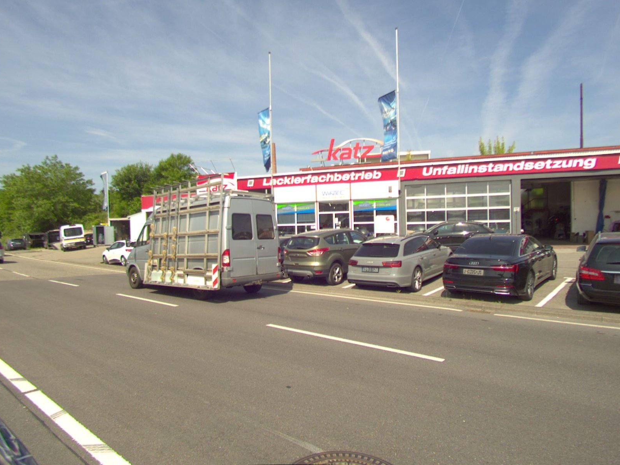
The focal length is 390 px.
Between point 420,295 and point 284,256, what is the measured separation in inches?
134

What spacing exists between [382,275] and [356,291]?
82cm

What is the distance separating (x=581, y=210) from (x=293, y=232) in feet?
73.6

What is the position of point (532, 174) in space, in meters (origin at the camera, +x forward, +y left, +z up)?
(19.69, -11.13, 2.82)

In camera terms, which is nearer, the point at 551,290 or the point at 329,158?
the point at 551,290

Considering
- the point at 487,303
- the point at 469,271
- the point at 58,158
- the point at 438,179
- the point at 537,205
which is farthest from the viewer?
the point at 58,158

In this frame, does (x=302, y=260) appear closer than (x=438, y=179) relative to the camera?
Yes

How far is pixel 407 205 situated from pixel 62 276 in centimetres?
1737

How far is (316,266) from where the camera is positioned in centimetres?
1163

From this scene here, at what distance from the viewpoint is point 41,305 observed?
8.99 m

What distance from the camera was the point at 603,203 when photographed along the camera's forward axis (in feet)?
77.7

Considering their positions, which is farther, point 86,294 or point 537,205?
point 537,205

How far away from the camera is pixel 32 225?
54.6 m

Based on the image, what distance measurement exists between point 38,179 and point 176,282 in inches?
2096

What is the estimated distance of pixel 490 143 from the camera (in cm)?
3850

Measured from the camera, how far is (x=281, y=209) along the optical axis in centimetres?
897

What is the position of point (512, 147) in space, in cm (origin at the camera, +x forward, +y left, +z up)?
(3920, -2018, 831)

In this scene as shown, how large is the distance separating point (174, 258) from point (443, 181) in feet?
51.2

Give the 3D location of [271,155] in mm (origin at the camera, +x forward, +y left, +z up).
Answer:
(23707, 2376, 4571)

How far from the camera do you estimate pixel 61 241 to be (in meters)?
40.5

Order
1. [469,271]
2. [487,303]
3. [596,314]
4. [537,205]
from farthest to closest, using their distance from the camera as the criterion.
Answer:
[537,205] > [469,271] > [487,303] > [596,314]

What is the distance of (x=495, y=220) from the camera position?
20.4 m

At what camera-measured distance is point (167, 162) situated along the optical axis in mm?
48425
